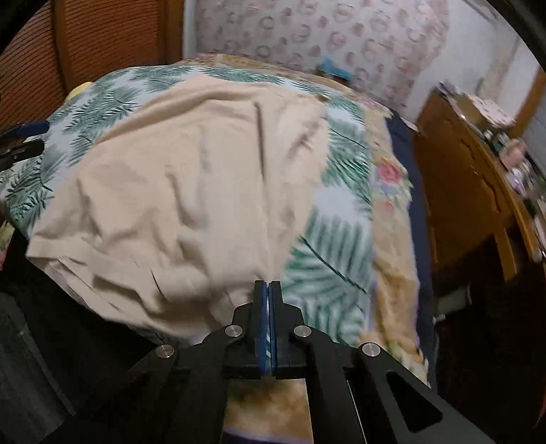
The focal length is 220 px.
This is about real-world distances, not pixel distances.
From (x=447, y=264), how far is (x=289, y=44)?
208.0cm

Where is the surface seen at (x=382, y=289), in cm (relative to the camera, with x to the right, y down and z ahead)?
(26.8, 16.1, 48.0)

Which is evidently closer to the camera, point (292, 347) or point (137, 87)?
point (292, 347)

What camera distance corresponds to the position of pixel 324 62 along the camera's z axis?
5.202ft

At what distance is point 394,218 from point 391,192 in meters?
0.115

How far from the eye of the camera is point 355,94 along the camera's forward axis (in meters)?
1.182

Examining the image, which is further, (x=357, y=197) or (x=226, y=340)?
(x=357, y=197)

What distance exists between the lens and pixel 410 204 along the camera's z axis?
67.7cm

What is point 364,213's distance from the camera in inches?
9.44

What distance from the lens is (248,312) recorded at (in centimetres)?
9.3

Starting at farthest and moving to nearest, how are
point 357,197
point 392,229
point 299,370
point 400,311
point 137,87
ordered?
1. point 392,229
2. point 400,311
3. point 137,87
4. point 357,197
5. point 299,370

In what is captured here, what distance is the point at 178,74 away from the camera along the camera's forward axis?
0.395 metres

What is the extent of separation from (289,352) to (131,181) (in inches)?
7.43

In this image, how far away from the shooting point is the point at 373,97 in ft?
5.430

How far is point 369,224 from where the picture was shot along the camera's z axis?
23.3 cm

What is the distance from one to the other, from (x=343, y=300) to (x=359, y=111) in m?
0.388

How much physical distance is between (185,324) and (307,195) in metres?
0.168

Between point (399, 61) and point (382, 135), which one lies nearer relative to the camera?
point (382, 135)

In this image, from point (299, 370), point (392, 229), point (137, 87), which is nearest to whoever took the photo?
point (299, 370)

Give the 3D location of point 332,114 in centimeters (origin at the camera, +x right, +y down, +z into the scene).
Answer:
(10.7, -19.1, 35.4)

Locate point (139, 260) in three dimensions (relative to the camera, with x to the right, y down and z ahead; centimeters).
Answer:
(-10.2, 2.8, 14.6)

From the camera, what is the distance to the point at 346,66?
5.066 feet

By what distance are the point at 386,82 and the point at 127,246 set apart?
2163 mm
